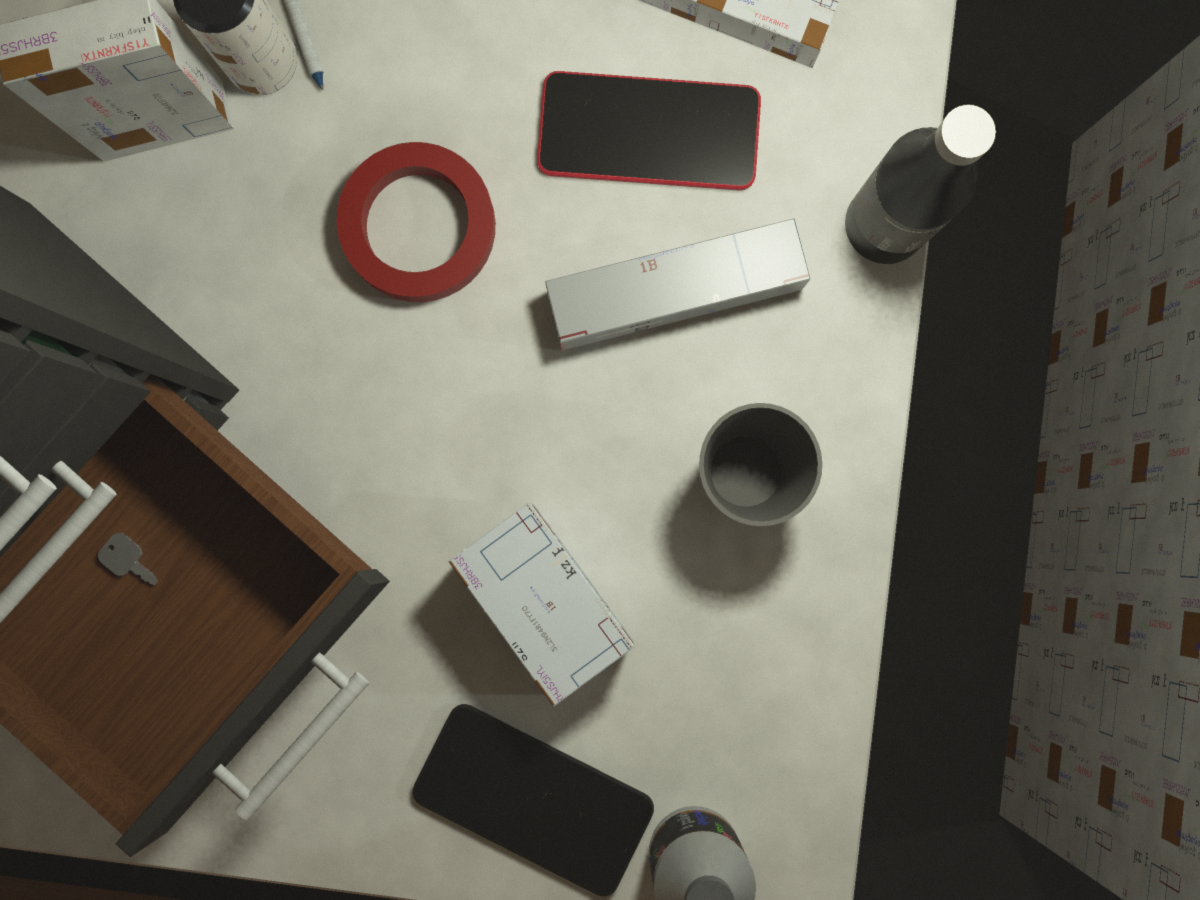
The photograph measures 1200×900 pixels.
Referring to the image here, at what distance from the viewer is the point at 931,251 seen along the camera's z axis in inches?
72.57

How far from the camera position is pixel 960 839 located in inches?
70.65

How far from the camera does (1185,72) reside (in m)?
1.485

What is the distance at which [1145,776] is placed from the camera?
1.355 m

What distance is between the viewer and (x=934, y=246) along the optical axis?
1844mm

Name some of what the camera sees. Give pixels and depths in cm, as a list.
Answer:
- cup (760, 464): 101.4 cm

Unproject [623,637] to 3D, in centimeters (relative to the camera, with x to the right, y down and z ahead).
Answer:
(1.6, 12.4, 93.7)

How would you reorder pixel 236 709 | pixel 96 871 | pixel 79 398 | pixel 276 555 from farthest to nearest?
pixel 96 871 → pixel 276 555 → pixel 236 709 → pixel 79 398

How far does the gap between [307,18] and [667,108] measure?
272 millimetres

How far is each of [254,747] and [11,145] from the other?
47.1 cm

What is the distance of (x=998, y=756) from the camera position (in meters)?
1.801

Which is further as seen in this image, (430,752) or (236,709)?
(430,752)

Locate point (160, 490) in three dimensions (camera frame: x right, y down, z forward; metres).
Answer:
(-0.283, 0.026, 0.914)

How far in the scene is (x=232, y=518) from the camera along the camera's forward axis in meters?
0.913

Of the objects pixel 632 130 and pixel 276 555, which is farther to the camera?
pixel 632 130

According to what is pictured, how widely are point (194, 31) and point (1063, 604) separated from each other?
1180 millimetres

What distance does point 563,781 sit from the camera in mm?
996

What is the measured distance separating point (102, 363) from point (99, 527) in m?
0.156
